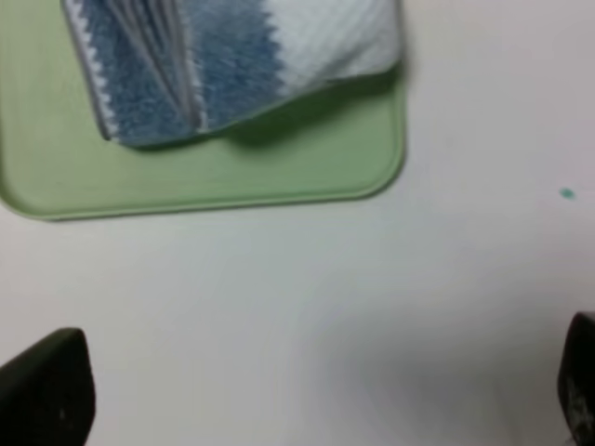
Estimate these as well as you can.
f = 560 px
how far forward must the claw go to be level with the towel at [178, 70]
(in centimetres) 22.2 centimetres
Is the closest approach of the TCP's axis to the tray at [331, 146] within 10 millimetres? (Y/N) N
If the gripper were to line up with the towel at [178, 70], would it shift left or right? Left
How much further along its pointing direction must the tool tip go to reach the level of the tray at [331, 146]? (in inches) 10.2 inches
